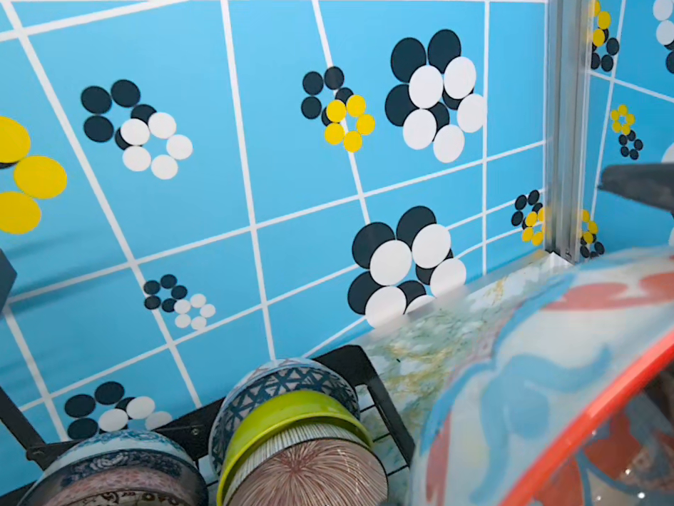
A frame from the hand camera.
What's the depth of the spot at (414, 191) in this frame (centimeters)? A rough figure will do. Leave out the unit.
54
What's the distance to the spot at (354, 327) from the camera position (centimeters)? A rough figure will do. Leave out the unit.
59
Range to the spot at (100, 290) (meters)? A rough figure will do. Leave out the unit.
0.47
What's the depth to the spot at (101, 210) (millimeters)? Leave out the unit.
441
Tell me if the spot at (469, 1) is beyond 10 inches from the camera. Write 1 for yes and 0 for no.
1
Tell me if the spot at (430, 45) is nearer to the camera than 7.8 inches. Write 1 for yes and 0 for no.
0
